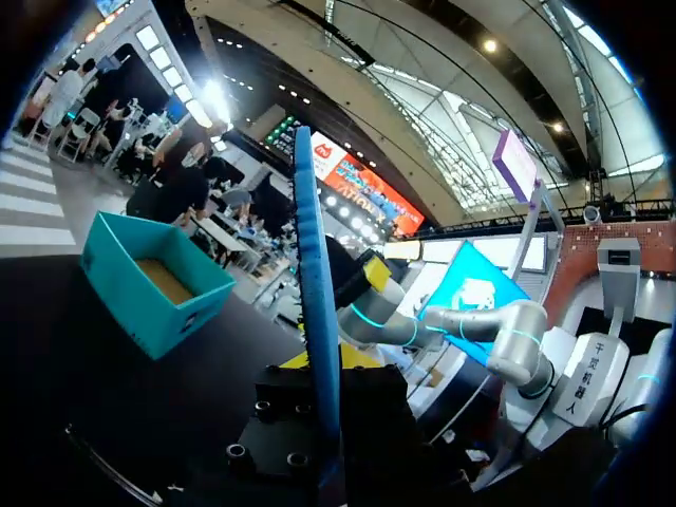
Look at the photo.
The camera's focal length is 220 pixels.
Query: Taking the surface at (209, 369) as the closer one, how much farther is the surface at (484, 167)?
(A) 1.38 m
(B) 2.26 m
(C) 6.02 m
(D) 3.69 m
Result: (D) 3.69 m
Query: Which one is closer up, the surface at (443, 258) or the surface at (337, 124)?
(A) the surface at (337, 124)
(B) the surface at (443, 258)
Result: (B) the surface at (443, 258)
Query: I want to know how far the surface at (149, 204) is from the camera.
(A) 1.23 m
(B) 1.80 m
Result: (A) 1.23 m
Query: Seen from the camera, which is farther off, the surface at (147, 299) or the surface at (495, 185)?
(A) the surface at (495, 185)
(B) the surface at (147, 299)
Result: (A) the surface at (495, 185)
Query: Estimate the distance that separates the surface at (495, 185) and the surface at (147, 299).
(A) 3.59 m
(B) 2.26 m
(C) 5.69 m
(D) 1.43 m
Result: (C) 5.69 m
